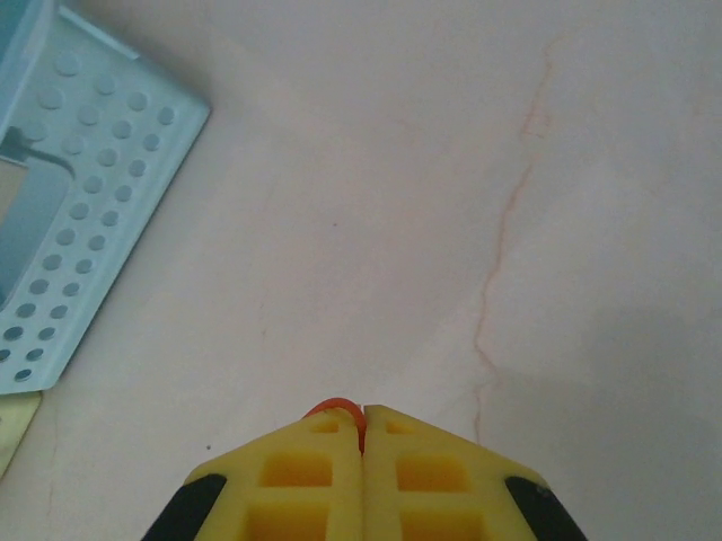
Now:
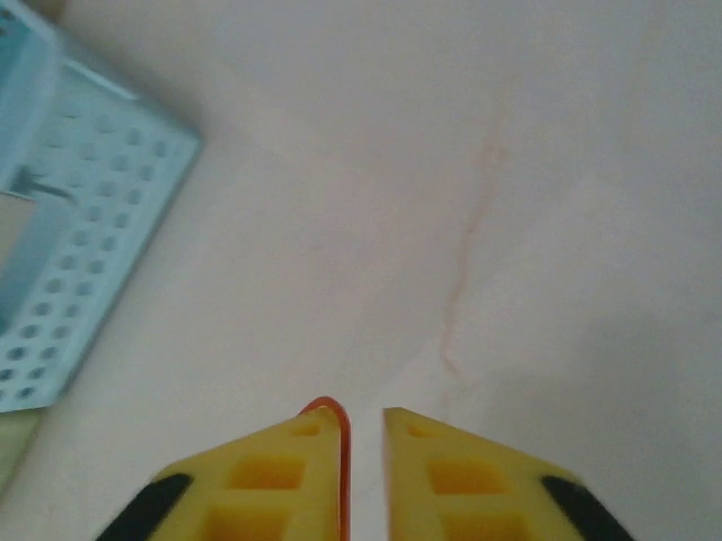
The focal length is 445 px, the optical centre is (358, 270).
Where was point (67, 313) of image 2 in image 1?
[65, 292]
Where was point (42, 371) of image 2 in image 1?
[40, 352]
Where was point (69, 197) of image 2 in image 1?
[66, 165]
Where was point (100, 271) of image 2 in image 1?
[101, 247]
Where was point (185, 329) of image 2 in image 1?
[191, 311]
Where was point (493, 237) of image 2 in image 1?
[535, 212]
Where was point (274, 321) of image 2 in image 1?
[287, 304]
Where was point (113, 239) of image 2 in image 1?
[114, 213]
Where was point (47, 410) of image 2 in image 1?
[46, 394]
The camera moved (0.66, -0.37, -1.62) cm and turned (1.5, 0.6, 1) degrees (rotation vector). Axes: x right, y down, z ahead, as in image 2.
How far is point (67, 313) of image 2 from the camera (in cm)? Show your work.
Match in image 1: (65, 292)
Lens distortion: small
Corrected for the turn = (65, 292) rotated by (-1.5, -0.6, -1) degrees = (58, 309)
Parallax in x = 58 - 67 = -9 px, too small to triangulate
Depth ≈ 23.8 cm
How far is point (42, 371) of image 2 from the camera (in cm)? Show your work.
Match in image 1: (40, 352)
Lens distortion: small
Corrected for the turn = (40, 352) rotated by (-1.5, -0.6, -1) degrees = (33, 370)
Parallax in x = 33 - 42 = -9 px, too small to triangulate
Depth ≈ 24.7 cm
